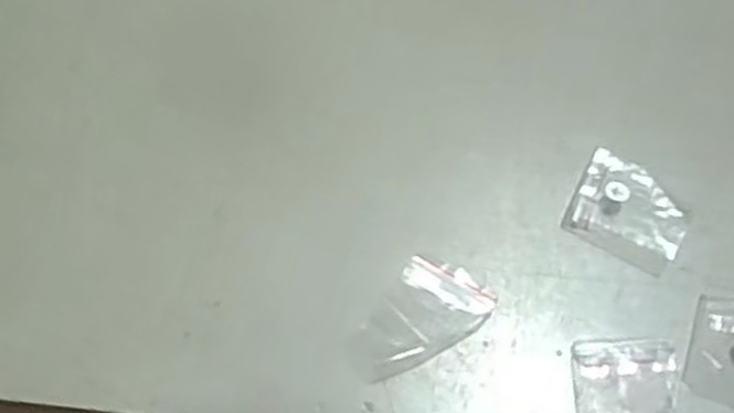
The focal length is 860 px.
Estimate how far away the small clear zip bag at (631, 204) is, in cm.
36.1
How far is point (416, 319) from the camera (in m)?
0.338
